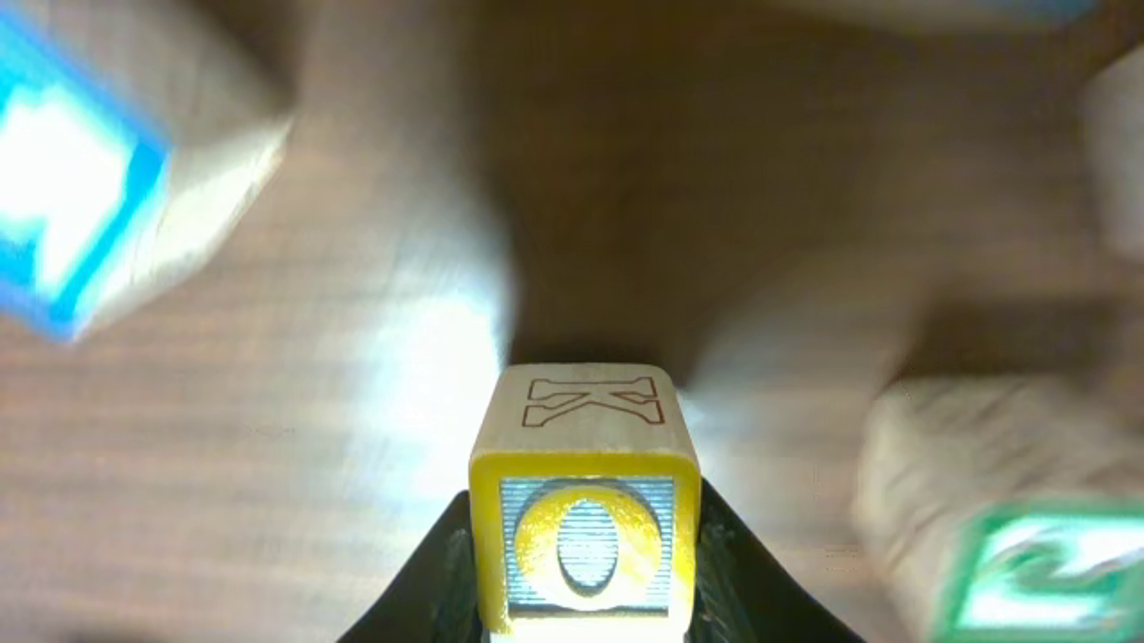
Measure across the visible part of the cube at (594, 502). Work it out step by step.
True size ≈ 3.0 cm
Opposite edges: (472, 502), (698, 502)
Size in pixels = 698 − 472 = 226 px
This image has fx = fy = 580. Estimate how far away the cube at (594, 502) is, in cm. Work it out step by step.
Distance = focal length × true size ÷ size in pixels = 580 × 3.0 ÷ 226 = 7.7 cm
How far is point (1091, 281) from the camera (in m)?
0.096
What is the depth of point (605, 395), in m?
0.092
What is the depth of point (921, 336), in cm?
10.2
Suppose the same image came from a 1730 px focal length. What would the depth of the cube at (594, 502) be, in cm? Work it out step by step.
Distance = focal length × true size ÷ size in pixels = 1730 × 3.0 ÷ 226 = 23.0 cm
